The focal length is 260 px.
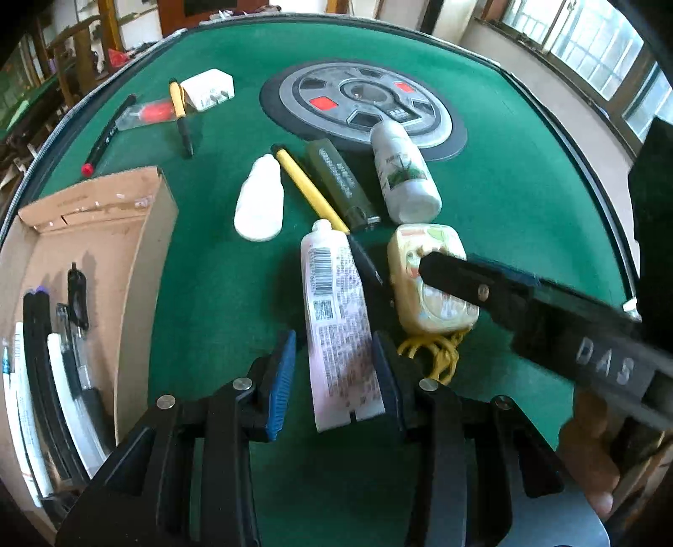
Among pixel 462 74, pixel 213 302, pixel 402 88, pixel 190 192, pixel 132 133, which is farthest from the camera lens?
pixel 462 74

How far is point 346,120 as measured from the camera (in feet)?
0.656

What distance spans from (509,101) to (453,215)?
38.9 cm

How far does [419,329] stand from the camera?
0.398 feet

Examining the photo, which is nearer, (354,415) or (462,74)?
(354,415)

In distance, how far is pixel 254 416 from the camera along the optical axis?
0.220 ft

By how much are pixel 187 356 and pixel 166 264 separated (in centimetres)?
5.7

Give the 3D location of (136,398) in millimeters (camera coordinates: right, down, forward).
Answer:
(-91, 57, 85)

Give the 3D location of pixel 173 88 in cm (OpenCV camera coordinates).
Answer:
(-16.1, -18.8, 17.2)

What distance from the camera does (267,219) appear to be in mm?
129

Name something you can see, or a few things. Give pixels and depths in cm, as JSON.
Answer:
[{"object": "small white dropper bottle", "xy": [259, 202], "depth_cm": 12.6}, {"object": "white labelled bottle", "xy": [406, 177], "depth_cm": 13.8}, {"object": "green felt table", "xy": [505, 202], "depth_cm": 18.8}, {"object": "round grey hub", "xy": [362, 110], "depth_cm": 20.9}, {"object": "white tube", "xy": [337, 320], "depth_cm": 12.2}, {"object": "dark lighter", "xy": [341, 185], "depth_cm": 15.4}]

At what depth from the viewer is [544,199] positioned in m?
0.205

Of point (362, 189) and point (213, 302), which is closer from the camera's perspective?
point (213, 302)

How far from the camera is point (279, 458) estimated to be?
0.102 meters

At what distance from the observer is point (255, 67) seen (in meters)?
0.238

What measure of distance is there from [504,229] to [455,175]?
6.0 cm

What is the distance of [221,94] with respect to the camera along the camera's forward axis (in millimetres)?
193

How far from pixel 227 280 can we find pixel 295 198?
0.217 ft
